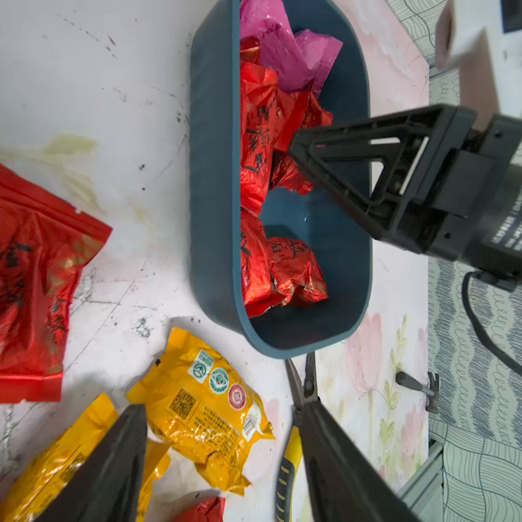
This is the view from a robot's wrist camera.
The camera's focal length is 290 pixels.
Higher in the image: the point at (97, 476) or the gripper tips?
the gripper tips
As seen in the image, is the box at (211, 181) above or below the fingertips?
above
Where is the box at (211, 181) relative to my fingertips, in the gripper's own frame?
8 millimeters left / 44 millimeters up / 121 millimeters forward
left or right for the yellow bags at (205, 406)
left
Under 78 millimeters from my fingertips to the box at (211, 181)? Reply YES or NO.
NO
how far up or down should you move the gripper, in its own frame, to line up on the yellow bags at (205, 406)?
76 millimeters down
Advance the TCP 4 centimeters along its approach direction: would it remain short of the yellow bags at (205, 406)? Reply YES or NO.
YES
